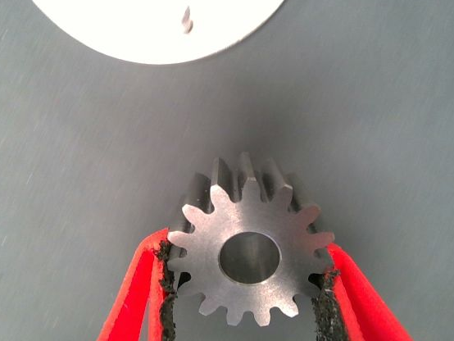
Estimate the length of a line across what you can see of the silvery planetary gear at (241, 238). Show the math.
True size ≈ 3.7 cm
Opposite edges: (182, 211), (315, 273)
Apparent size = √((315 − 182)² + (273 − 211)²) = 147 px
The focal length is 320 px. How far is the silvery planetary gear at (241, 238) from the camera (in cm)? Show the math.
Depth = focal length × true size / apparent size = 320 × 3.7 / 147 = 8.1 cm
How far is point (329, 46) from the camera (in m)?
0.148
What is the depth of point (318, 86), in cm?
15.1
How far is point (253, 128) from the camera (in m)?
0.153
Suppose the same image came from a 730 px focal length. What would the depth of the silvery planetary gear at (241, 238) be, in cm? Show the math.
Depth = focal length × true size / apparent size = 730 × 3.7 / 147 = 18.4 cm
